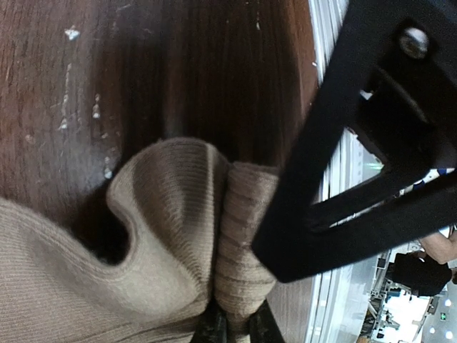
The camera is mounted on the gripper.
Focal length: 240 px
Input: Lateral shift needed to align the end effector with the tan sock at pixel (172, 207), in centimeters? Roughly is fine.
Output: 2 cm to the left
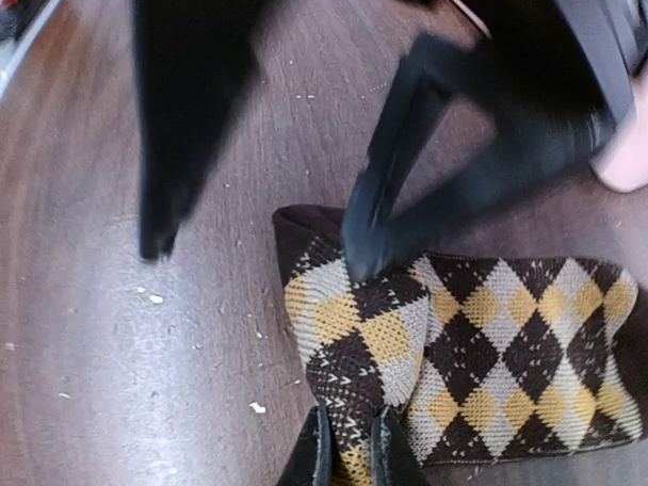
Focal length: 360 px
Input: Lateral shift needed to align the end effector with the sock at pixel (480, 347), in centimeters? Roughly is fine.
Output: 4 cm to the right
